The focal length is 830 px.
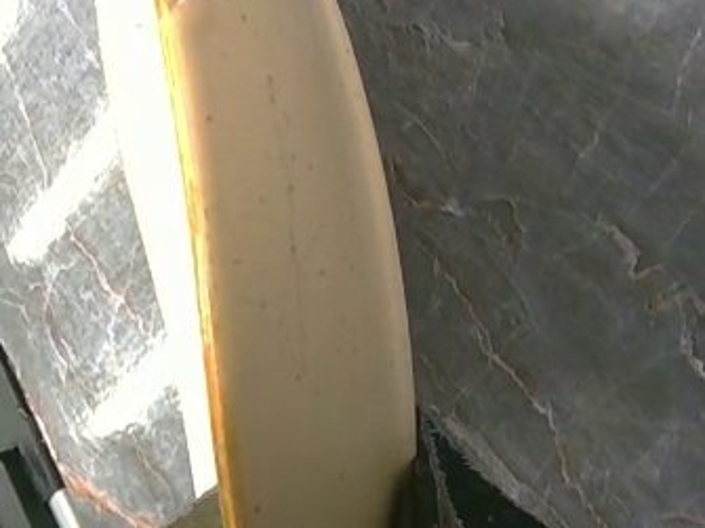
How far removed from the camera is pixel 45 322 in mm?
305

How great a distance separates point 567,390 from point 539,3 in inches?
3.44

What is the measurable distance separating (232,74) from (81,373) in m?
0.240

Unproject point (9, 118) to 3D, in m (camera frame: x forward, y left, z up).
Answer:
(0.305, 0.125, 0.053)

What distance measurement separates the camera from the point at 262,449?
7.8 cm

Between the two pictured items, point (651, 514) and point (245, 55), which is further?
point (651, 514)

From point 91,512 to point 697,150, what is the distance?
0.792ft

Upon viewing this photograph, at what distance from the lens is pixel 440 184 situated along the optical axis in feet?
0.669

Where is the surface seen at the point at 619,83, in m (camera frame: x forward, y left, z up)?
(0.177, -0.057, 0.038)

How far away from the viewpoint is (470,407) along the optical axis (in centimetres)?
20.4

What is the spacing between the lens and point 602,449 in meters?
0.185

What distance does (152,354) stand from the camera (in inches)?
10.70

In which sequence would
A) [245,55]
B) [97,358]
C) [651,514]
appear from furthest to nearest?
1. [97,358]
2. [651,514]
3. [245,55]

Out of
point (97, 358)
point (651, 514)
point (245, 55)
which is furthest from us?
point (97, 358)

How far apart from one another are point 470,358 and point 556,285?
2.9 centimetres

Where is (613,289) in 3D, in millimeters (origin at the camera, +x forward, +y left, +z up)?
(181, -58, -6)

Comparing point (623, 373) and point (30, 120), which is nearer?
point (623, 373)

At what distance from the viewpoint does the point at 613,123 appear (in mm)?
178

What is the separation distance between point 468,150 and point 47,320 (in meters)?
0.181

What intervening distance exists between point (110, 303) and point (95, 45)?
0.279 ft

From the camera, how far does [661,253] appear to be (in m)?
0.174

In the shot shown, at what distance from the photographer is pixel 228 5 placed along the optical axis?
82 mm
